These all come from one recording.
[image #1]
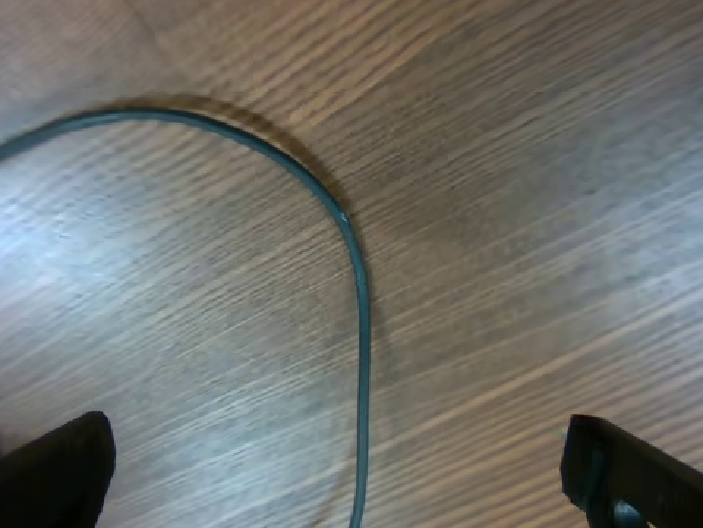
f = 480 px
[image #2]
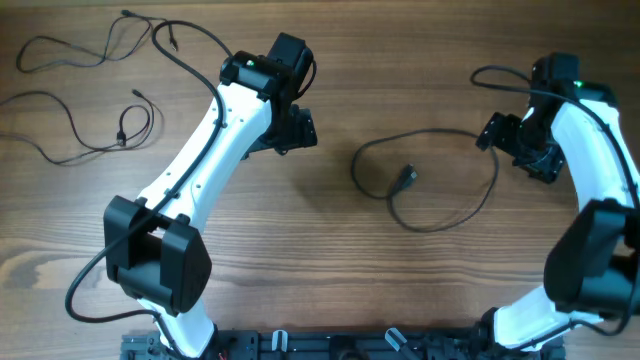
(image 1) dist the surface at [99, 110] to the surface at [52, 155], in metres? 0.022
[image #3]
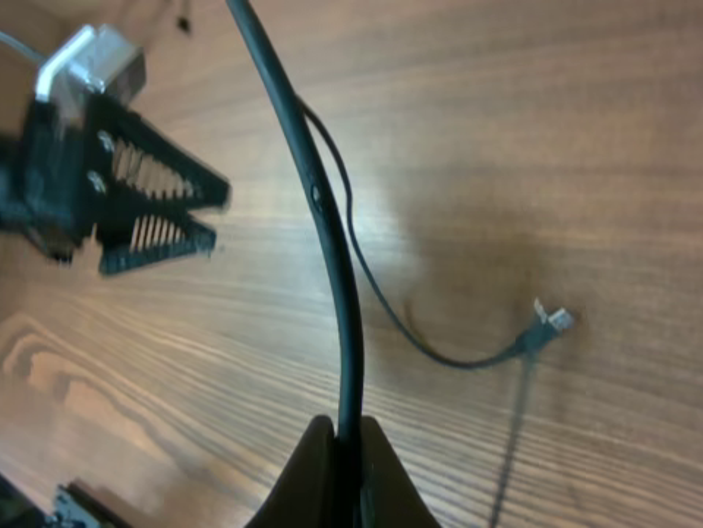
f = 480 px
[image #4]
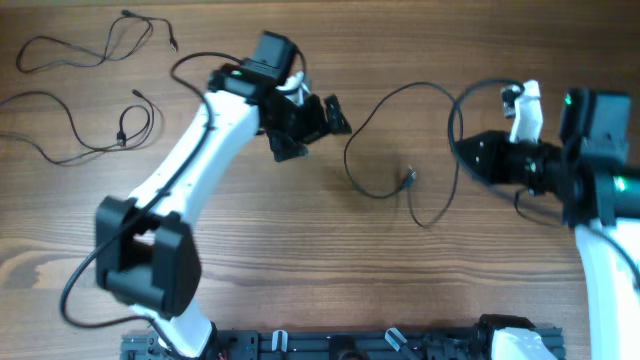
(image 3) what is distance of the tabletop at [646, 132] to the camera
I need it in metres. 0.312
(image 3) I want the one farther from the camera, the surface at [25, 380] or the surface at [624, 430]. surface at [25, 380]
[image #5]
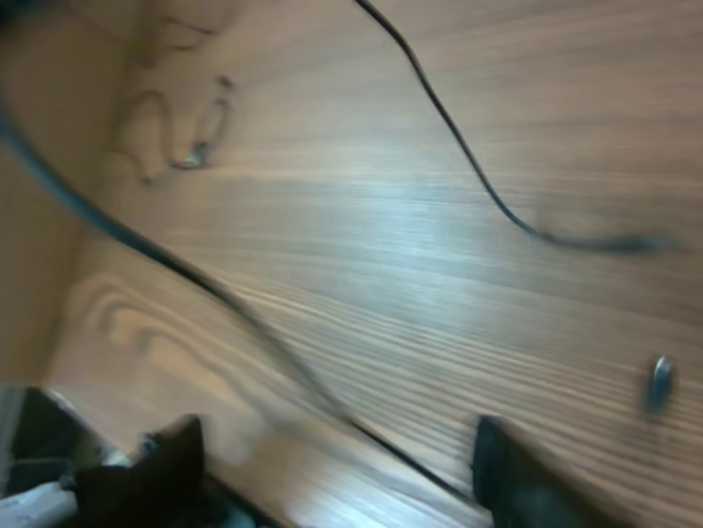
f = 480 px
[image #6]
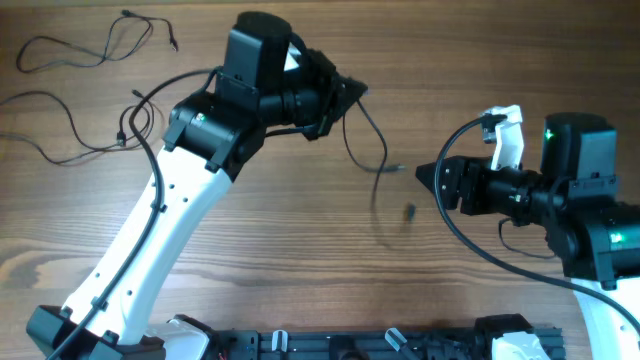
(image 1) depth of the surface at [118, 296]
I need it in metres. 0.171
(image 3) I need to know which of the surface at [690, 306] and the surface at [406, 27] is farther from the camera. surface at [406, 27]
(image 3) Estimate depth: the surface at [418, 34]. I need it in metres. 0.427
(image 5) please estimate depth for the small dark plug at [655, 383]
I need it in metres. 0.306
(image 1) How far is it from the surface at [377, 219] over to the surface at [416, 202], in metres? 0.014
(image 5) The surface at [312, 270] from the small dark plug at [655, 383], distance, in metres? 0.320
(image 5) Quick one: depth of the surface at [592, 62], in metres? 0.368
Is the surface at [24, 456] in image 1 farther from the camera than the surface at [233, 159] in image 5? No.
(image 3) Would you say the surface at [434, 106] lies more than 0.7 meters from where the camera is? No.
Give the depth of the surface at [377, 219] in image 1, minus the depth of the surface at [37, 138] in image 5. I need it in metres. -0.659
